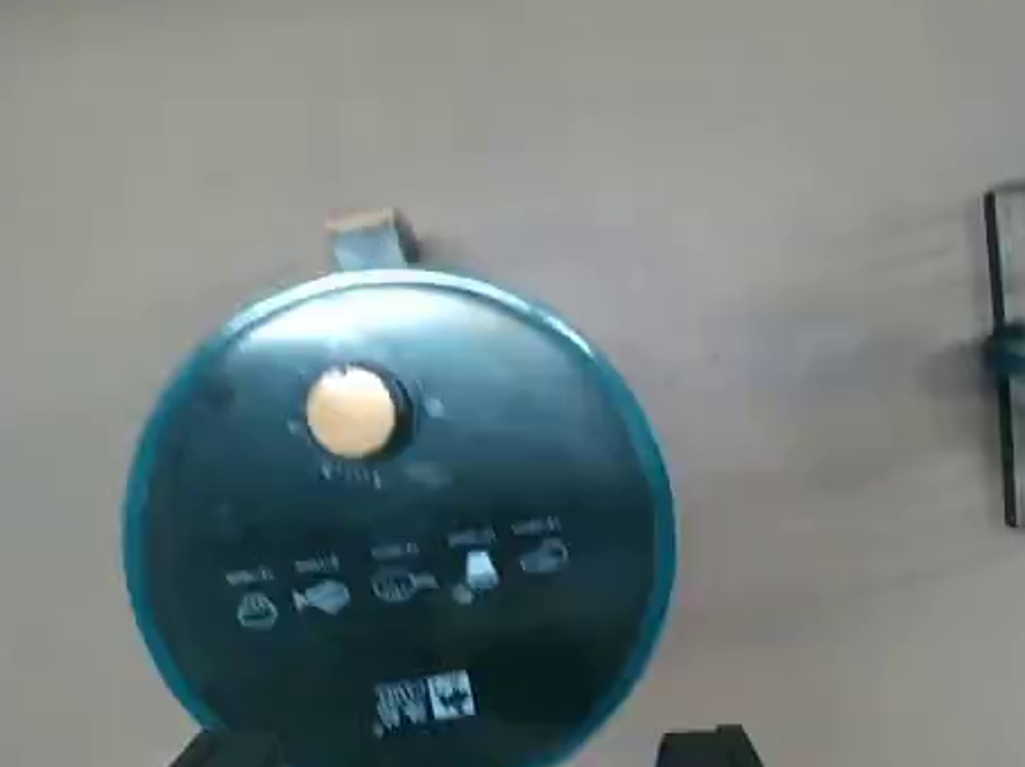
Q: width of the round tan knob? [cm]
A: 3.2 centimeters
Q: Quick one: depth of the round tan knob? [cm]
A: 30.5 centimeters
